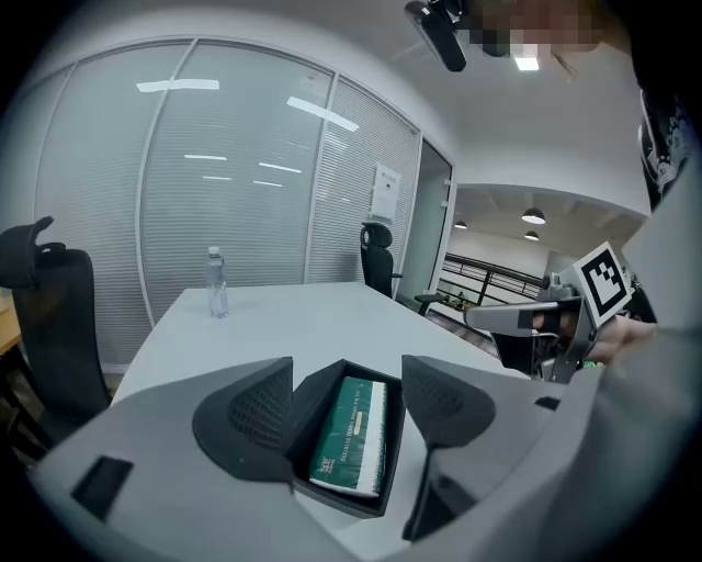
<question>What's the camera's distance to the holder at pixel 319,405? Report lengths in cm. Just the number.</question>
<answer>19.1</answer>
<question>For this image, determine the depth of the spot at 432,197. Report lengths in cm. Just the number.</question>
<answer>210.9</answer>
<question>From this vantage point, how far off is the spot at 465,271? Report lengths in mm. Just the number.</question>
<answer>2629</answer>
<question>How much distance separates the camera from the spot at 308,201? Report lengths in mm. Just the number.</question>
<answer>1043</answer>
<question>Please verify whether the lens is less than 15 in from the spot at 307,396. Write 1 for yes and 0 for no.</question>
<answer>1</answer>
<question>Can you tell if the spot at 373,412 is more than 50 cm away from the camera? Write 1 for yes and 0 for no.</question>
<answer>0</answer>
